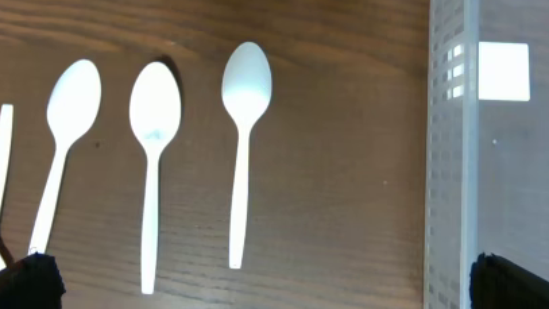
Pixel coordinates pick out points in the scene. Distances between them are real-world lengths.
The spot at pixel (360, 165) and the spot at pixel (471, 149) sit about 10 cm from each other.
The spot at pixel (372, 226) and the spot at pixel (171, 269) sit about 15 cm from each other.
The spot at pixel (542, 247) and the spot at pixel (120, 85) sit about 34 cm from each other.
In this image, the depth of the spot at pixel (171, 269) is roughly 32 cm.
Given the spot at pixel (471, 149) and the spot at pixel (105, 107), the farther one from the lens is the spot at pixel (105, 107).
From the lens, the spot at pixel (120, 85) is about 33 cm away.
